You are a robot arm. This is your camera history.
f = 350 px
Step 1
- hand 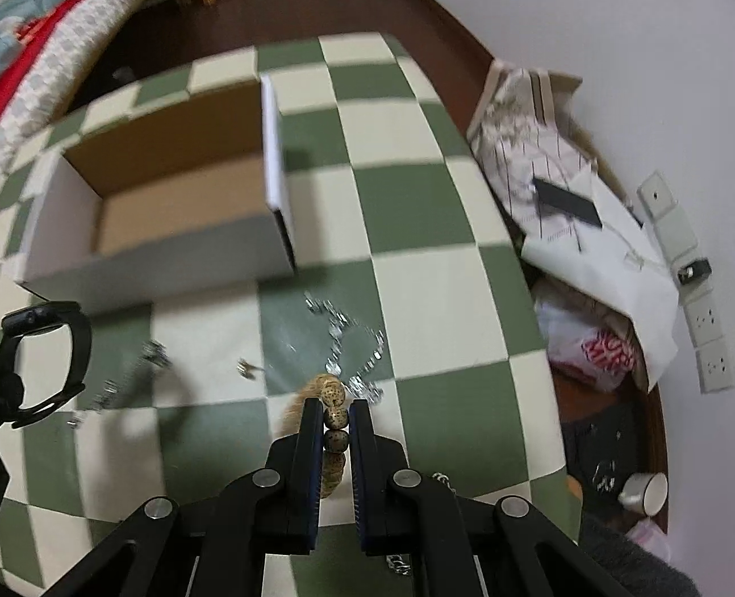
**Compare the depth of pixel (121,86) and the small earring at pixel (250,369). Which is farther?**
pixel (121,86)

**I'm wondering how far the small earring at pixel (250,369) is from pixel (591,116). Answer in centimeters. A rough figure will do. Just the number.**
90

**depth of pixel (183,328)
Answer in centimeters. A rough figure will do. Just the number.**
20

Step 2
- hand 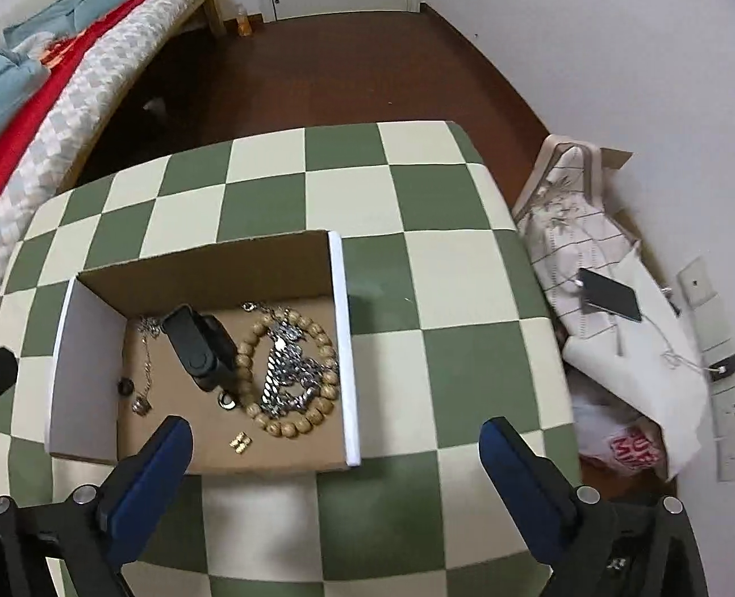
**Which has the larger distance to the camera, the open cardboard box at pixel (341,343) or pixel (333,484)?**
pixel (333,484)

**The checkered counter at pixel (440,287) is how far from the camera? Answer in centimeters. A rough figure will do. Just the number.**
25

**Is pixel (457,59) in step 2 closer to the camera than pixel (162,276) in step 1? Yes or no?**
No.

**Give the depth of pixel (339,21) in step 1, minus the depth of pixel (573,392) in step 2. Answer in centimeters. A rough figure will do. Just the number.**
56

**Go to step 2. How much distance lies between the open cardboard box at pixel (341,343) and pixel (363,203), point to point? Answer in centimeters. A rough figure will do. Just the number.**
16

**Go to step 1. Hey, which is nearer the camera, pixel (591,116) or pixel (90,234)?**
pixel (90,234)

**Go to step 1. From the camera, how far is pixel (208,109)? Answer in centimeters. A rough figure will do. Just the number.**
21

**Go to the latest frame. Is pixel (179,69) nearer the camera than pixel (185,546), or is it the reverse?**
pixel (185,546)

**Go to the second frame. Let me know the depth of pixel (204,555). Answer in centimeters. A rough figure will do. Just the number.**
16

